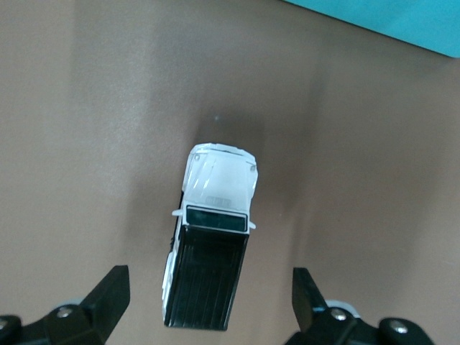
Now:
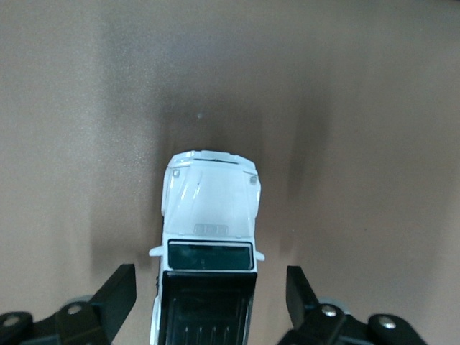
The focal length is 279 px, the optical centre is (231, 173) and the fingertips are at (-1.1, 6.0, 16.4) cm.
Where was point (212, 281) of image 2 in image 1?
[216, 236]
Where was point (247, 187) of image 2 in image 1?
[248, 174]
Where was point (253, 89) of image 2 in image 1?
[259, 101]
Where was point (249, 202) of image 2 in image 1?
[248, 185]
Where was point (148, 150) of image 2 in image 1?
[175, 140]
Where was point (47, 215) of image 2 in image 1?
[94, 181]
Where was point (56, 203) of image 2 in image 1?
[102, 173]
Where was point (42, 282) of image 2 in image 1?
[84, 233]
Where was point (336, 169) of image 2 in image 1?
[319, 170]
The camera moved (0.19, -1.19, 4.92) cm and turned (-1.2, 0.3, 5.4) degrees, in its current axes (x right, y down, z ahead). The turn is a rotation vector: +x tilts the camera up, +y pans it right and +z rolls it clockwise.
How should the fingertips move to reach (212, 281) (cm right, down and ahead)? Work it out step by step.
In image 1: (216, 236)
Lens distortion: small
Without the rotation = (216, 236) rotated by (1.2, -0.3, -5.4) degrees = (220, 231)
Disparity in y = 231 - 281 = -50 px
Pixels from centre = 231 - 173 = 58 px
Depth = (focal length × move down - pixels from centre × move ahead) / disparity = (279 × (-1.19) - 58 × 4.92) / (-50) = (-332.01 - 285.36) / (-50) = -617.37 / (-50) = 12.3 cm
Right of the camera = (x - centre x) × depth / focal length = (212 - 231) × 12.3 / 279 = -0.8 cm
Down from the camera = (y - centre y) × depth / focal length = (281 - 173) × 12.3 / 279 = 4.8 cm
Offset = (right, down, depth) - fingertips = (-0.8, 4.8, 12.3) - (-1.1, 6.0, 16.4) = (0.3, -1.2, -4.1) cm
Would the fingertips close on that exact spot? maybe
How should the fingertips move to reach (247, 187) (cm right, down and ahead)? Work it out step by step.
In image 1: (248, 174)
Lens distortion: small
Without the rotation = (248, 174) rotated by (1.2, -0.3, -5.4) degrees = (246, 167)
Disparity in y = 167 - 187 = -20 px
Pixels from centre = 167 - 173 = -6 px
Depth = (focal length × move down - pixels from centre × move ahead) / disparity = (279 × (-1.19) - (-6) × 4.92) / (-20) = (-332.01 - (-29.52)) / (-20) = -302.49 / (-20) = 15.1 cm
Right of the camera = (x - centre x) × depth / focal length = (247 - 231) × 15.1 / 279 = 0.9 cm
Down from the camera = (y - centre y) × depth / focal length = (187 - 173) × 15.1 / 279 = 0.8 cm
Offset = (right, down, depth) - fingertips = (0.9, 0.8, 15.1) - (-1.1, 6.0, 16.4) = (2.0, -5.2, -1.3) cm
Would the fingertips close on that exact spot? no
